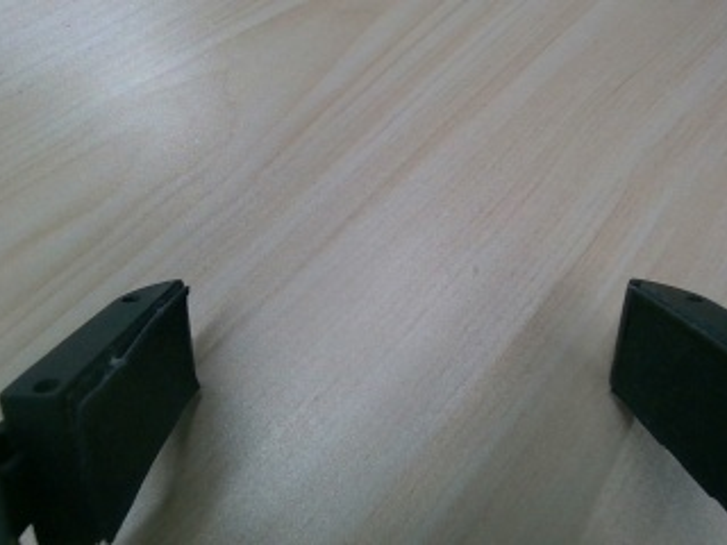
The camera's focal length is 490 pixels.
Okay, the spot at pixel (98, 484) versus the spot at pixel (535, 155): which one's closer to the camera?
The spot at pixel (98, 484)
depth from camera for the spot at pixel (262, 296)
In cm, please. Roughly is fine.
12 cm
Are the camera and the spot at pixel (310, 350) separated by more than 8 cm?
Yep
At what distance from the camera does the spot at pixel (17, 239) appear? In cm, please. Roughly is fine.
12 cm
